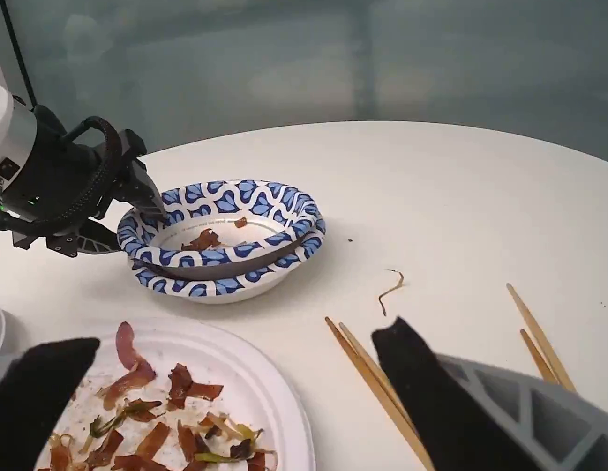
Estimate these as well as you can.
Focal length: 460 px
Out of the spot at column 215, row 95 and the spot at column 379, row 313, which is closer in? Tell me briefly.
The spot at column 379, row 313, by the look of it.
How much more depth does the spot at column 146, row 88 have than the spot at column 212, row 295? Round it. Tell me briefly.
68 centimeters behind.
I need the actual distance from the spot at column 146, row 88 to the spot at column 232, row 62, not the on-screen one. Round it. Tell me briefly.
Roughly 25 centimeters in a straight line.
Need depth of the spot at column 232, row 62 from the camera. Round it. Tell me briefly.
It's about 93 centimeters away.
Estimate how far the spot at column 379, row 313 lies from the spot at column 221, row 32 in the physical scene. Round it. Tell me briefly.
The distance is about 75 centimeters.
